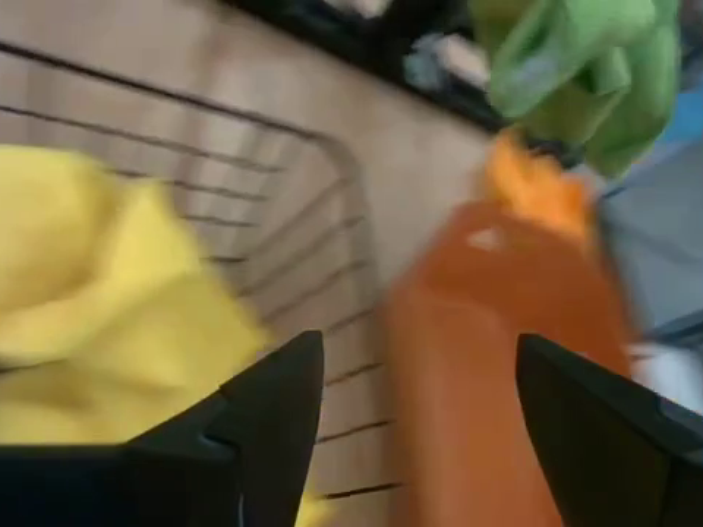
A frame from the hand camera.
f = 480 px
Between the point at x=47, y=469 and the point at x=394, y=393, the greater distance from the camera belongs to the point at x=394, y=393.
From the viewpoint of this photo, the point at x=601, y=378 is 8.0 cm away.
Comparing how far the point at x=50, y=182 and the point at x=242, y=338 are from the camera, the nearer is the point at x=50, y=182.
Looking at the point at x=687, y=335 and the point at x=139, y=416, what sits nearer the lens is the point at x=139, y=416.
